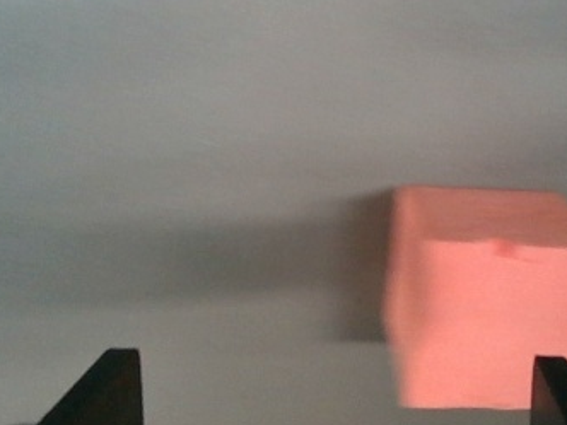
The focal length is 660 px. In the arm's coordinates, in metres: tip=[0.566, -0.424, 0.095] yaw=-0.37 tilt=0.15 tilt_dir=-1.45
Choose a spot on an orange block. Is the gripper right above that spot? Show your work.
Orange block: pixel (501, 275)
Where the gripper would land: (335, 246)
Offset right in the picture ≈ 0.051 m
Offset up in the picture ≈ 0.011 m (measured parallel to the ground, though from here the point appears below the landing spot)
Picture right, in the arm's axes = (cos(yaw), sin(yaw)) = (cos(-0.37), sin(-0.37)) = (0.932, -0.362)
Picture up, in the arm's axes = (-sin(yaw), cos(yaw)) = (0.362, 0.932)
Move = offset right × picture right + offset up × picture up = 0.051 × (0.932, -0.362) + 0.011 × (0.362, 0.932) = (0.052, -0.008) m
New position = tip + move = (0.566, -0.424) + (0.052, -0.008) = (0.618, -0.432) m
Length of the move = √(0.052² + (-0.008)²) = 0.053 m
Lined up (within 0.02 m)? 0.053 ≥ 0.02, so no
